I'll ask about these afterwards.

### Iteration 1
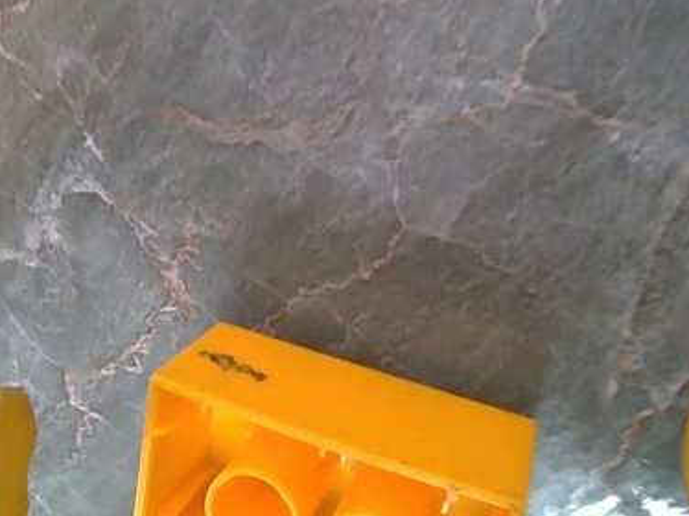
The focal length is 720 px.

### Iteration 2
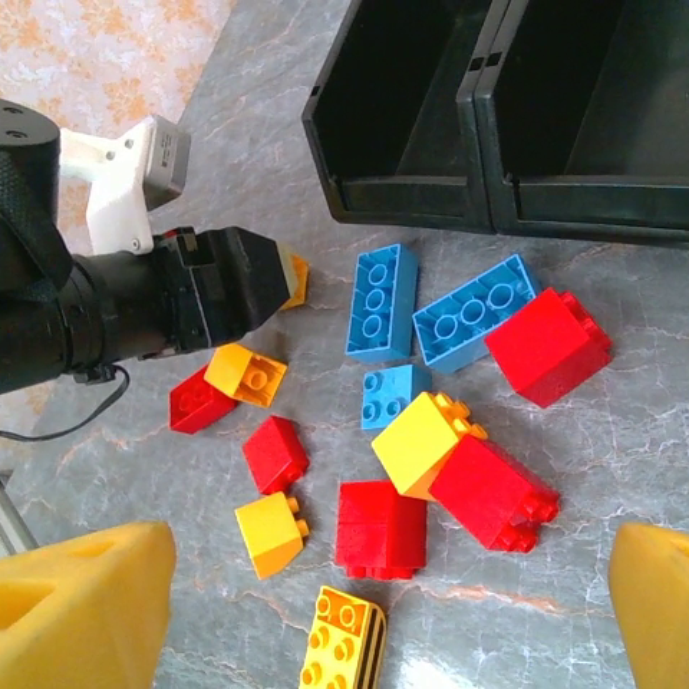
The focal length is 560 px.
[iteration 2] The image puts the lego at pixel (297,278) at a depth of 355 mm.
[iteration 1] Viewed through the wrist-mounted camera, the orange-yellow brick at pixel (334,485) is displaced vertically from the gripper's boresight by 13 mm down.
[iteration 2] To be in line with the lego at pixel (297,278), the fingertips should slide 60 mm left.
